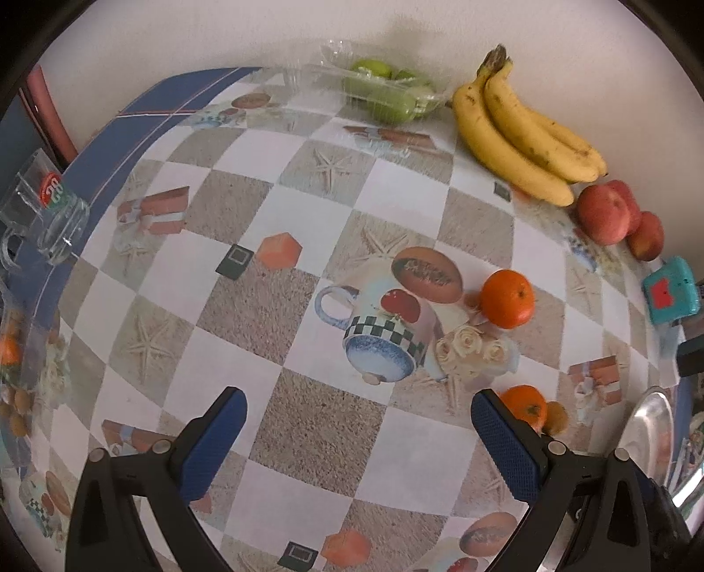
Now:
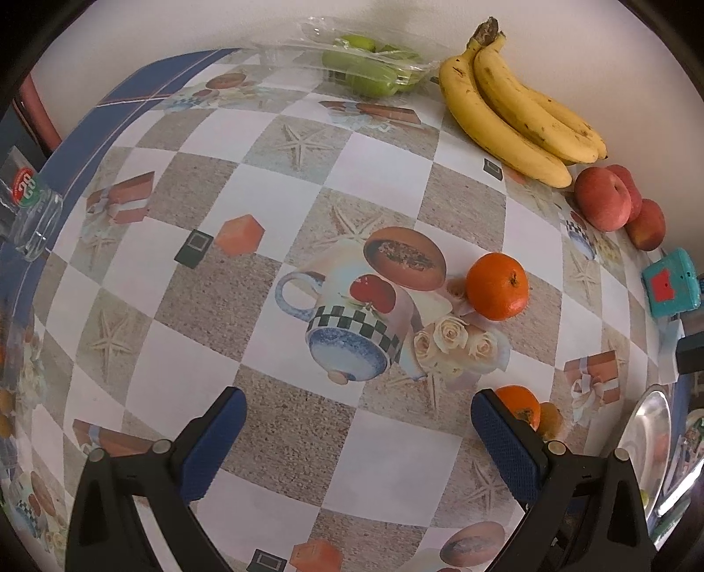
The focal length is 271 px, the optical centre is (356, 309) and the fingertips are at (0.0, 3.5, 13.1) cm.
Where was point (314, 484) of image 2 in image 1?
[348, 475]
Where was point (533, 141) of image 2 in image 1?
[538, 164]
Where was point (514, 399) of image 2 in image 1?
[524, 398]
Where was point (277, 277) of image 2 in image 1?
[316, 290]
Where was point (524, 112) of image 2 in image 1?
[530, 136]
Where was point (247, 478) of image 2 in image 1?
[285, 472]
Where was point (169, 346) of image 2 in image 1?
[211, 350]
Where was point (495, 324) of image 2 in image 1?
[506, 332]
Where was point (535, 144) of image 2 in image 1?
[540, 166]
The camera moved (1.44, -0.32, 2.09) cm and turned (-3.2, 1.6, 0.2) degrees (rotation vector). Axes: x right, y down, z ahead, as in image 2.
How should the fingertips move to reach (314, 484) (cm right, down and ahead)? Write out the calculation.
In image 1: (348, 475)
Lens distortion: too large to triangulate
Depth ≈ 12.2 cm
Right of the camera ≈ -2.3 cm
Down from the camera ≈ 9.3 cm
From the fingertips = (right, down, depth) − fingertips = (-2.3, 9.3, 12.2) − (0.0, 3.5, 13.1) = (-2.3, 5.8, -0.9) cm
Would closing now pinch that exact spot? no
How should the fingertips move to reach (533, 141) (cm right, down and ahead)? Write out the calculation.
In image 1: (538, 164)
Lens distortion: too large to triangulate
Depth ≈ 17.7 cm
Right of the camera ≈ 16.7 cm
Down from the camera ≈ -15.8 cm
From the fingertips = (right, down, depth) − fingertips = (16.7, -15.8, 17.7) − (0.0, 3.5, 13.1) = (16.7, -19.3, 4.6) cm
Would closing now pinch that exact spot? no
